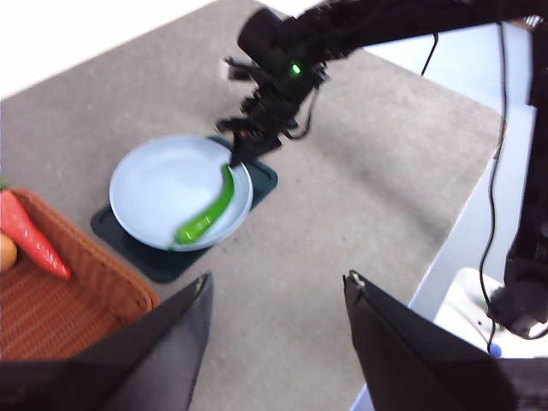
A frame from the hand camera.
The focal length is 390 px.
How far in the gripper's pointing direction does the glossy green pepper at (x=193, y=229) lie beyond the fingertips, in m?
0.394 m ahead.
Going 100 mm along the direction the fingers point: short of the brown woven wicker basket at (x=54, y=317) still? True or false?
True
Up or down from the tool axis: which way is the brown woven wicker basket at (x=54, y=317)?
It's down.
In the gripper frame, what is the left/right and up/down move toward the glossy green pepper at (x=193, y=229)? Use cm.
It's 12.5 cm left and 15.3 cm down in the gripper's frame.
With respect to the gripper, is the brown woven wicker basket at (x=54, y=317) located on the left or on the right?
Confirmed: left.
